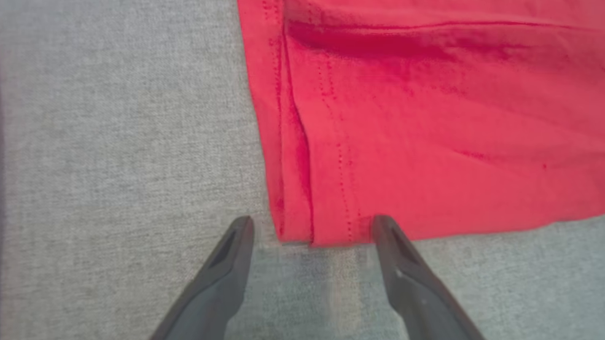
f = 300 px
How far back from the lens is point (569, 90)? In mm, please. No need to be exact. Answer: 141 mm.
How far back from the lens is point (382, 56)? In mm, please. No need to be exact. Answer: 138 mm.
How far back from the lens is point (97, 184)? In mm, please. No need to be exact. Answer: 117 mm.
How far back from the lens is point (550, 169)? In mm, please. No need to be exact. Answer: 132 mm.
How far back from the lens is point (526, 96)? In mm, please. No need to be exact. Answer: 138 mm.
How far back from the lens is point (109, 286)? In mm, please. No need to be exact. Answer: 107 mm.
